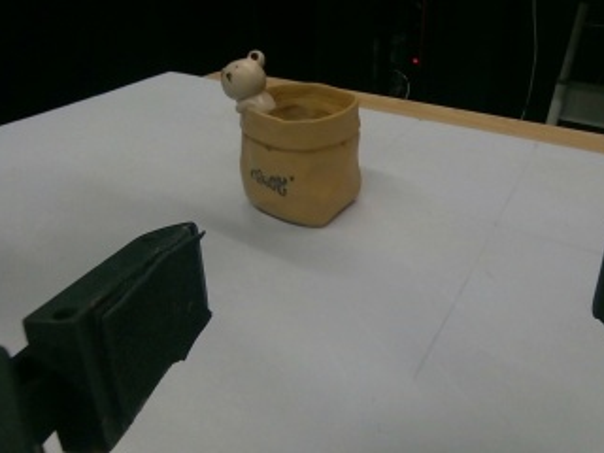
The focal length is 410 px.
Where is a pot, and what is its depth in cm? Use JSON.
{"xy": [301, 159], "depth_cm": 24.9}
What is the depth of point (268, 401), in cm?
17.8
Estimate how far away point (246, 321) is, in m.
0.214
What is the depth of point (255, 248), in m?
0.264
